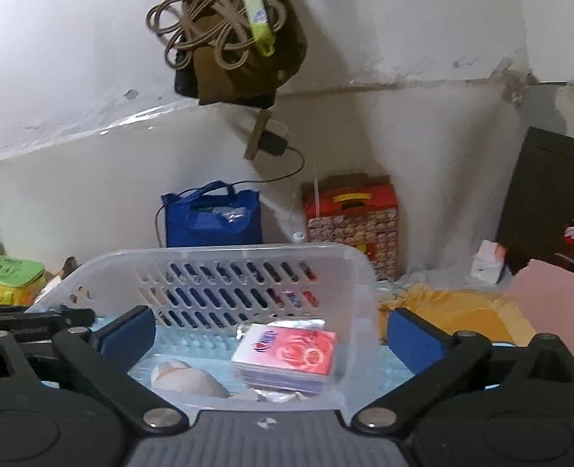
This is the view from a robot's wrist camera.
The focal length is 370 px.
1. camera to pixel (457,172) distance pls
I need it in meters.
About 1.024 meters.
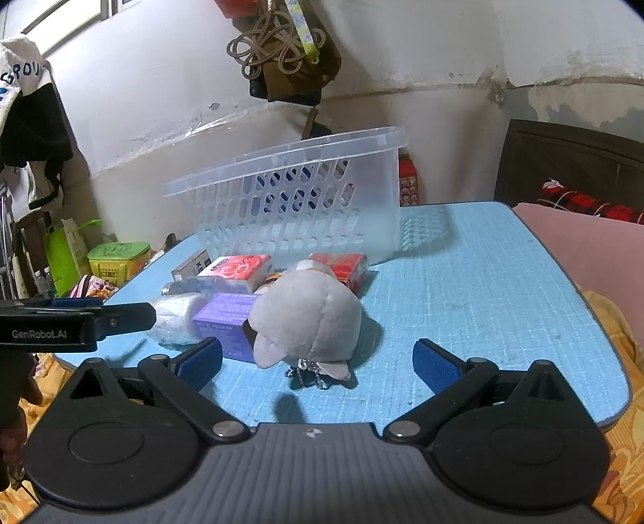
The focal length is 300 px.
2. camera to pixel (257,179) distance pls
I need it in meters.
About 0.281 meters.
